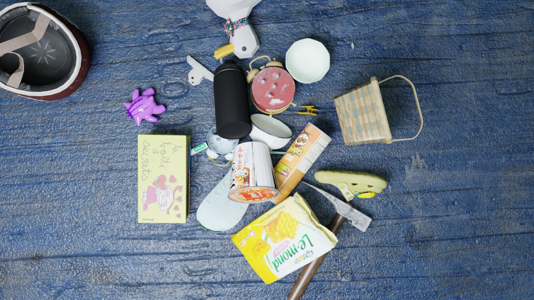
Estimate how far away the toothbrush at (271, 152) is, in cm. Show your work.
Opposite edges: (230, 152), (285, 152)
Physical span across the view: about 14.2 cm
Span in the image = 285 - 230 = 55 px
Focal length: about 380 px
Depth = focal length * physical span / span in the image = 380 * 14.2 / 55 = 98.1 cm
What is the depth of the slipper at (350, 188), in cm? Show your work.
Opposite edges: (315, 178), (387, 183)
Physical span across the view: about 18.9 cm
Span in the image = sqrt((387 - 315)^2 + (183 - 178)^2) = 72 px
Depth = focal length * physical span / span in the image = 380 * 18.9 / 72 = 99.7 cm
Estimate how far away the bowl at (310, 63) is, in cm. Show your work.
Opposite edges: (307, 38), (307, 83)
Physical span across the view: about 12.1 cm
Span in the image = 83 - 38 = 45 px
Depth = focal length * physical span / span in the image = 380 * 12.1 / 45 = 102.2 cm
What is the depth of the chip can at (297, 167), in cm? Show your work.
Opposite edges: (324, 132), (271, 200)
Physical span across the view: about 22.1 cm
Span in the image = sqrt((324 - 271)^2 + (200 - 132)^2) = 86 px
Depth = focal length * physical span / span in the image = 380 * 22.1 / 86 = 97.7 cm
